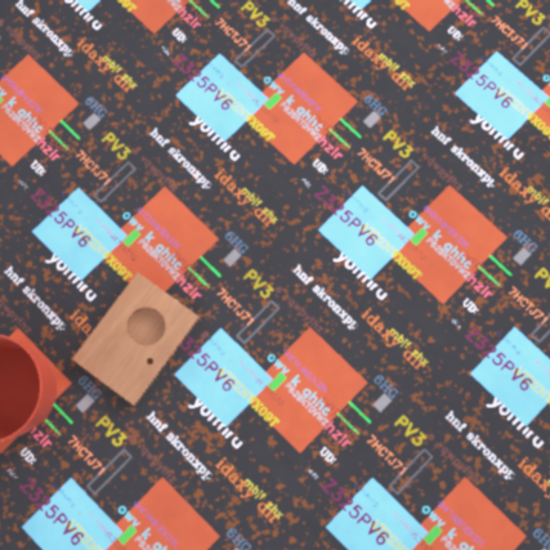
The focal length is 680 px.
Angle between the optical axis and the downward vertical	12 deg
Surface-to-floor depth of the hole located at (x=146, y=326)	0.9 cm
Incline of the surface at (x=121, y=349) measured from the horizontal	0 deg
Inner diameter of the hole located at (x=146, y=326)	3.4 cm
